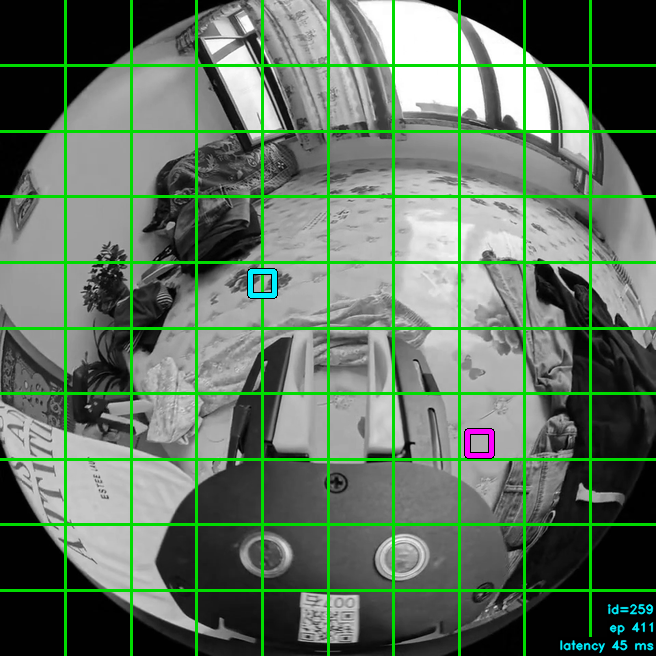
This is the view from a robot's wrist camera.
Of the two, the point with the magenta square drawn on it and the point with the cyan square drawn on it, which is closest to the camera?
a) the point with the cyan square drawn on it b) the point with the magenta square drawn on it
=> b)
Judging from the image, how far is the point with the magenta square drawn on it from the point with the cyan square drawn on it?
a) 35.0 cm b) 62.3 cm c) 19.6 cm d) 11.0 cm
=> b)
